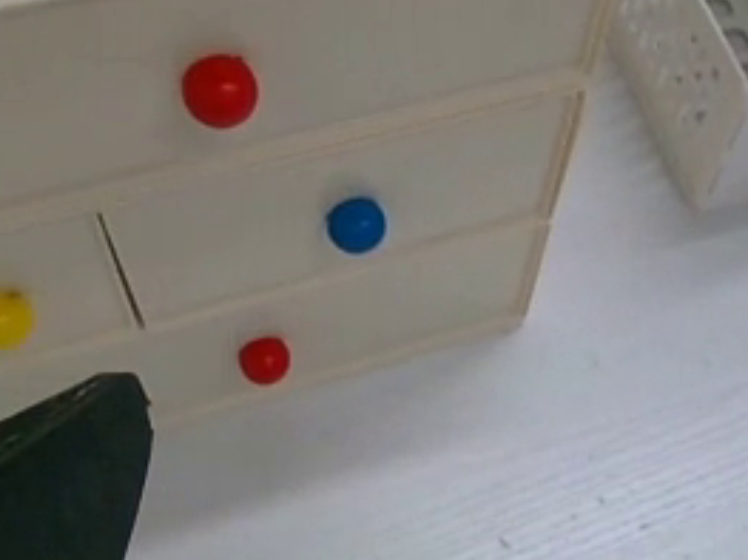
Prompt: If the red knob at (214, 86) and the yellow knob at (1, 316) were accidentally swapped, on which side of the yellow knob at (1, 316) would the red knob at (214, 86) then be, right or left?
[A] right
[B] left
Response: B

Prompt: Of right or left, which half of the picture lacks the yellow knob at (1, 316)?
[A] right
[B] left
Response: A

